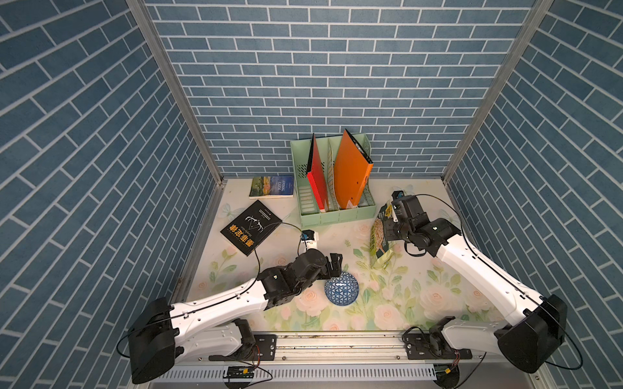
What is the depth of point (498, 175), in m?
0.909
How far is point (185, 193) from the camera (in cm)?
97.8
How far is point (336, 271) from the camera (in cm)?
68.5
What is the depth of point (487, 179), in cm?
96.4
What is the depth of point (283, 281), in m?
0.570
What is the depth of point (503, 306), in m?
0.438
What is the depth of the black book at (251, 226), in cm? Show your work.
Endpoints: (233, 243), (269, 208)
Physical size ≈ 20.6 cm
Size in the image = √((269 - 233)² + (243 - 208)²) = 50 px
Focal length ≈ 240 px
Distance = focal length · physical size / size in the image = 240 · 20.6 / 50 = 98.9 cm
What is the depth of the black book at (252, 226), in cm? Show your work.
Endpoints: (240, 214), (264, 239)
Physical size ≈ 14.8 cm
Size in the image = √((264 - 240)² + (239 - 214)²) = 35 px
Distance = focal length · physical size / size in the image = 240 · 14.8 / 35 = 101.5 cm
